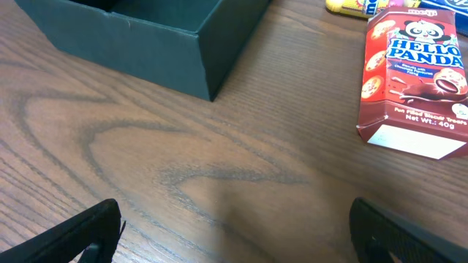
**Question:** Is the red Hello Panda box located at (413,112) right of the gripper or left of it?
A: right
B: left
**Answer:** A

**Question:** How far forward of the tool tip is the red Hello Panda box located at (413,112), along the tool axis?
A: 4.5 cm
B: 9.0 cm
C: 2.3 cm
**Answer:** B

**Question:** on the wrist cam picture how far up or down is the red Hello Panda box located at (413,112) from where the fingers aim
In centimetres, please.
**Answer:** up 1.2 cm

